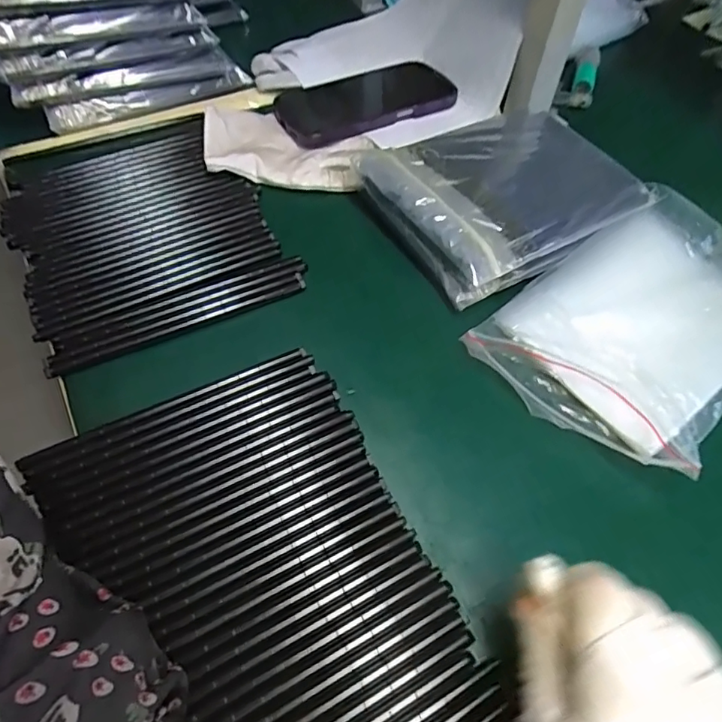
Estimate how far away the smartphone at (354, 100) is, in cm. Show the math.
Edge pixels: (280, 124), (454, 85)
Physical span parallel to the image plane ≈ 17.1 cm
Apparent span = sqrt((454 - 280)^2 + (124 - 85)^2) = 178 px
Focal length ≈ 530 px
Distance = focal length * physical span / apparent span = 530 * 17.1 / 178 = 50.9 cm
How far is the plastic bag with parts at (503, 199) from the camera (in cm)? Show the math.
Edge pixels: (410, 252), (586, 138)
Physical span parallel to the image plane ≈ 16.5 cm
Apparent span = sqrt((586 - 410)^2 + (252 - 138)^2) = 210 px
Distance = focal length * physical span / apparent span = 530 * 16.5 / 210 = 41.6 cm
